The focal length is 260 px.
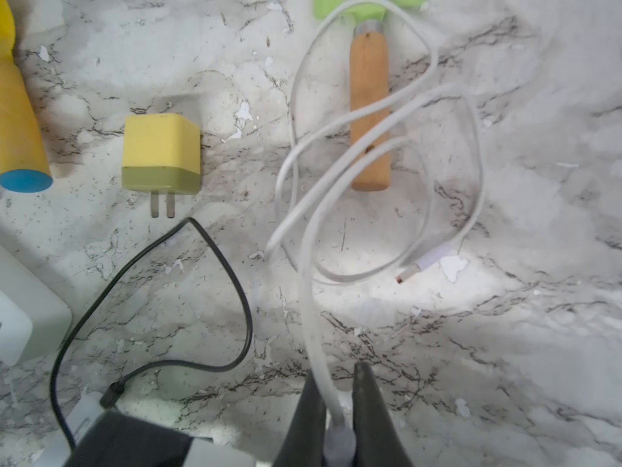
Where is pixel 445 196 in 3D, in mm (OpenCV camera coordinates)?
(82, -21, 153)

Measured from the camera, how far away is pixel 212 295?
0.195 m

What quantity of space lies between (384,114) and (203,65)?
137 millimetres

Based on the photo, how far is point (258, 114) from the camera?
7.20 inches

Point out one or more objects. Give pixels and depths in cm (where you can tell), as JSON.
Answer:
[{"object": "soft white cable", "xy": [309, 308]}, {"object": "stiffer plug boot", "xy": [340, 443], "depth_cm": 6.4}]

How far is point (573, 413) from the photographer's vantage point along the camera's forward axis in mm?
137

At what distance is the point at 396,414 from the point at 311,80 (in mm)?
209

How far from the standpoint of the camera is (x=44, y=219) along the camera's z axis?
23.2 centimetres

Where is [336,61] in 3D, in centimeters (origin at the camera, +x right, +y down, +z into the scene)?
(1.7, -10.4, 16.8)

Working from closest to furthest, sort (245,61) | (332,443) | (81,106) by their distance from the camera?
(332,443) → (245,61) → (81,106)

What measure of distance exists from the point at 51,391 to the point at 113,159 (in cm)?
18.0

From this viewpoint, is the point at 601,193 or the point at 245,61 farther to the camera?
the point at 245,61

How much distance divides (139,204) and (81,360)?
129 millimetres

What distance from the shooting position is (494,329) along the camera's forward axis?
0.147 meters

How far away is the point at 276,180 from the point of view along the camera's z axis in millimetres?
180

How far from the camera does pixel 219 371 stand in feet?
0.593

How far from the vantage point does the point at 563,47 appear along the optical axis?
0.442 feet

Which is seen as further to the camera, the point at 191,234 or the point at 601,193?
the point at 191,234
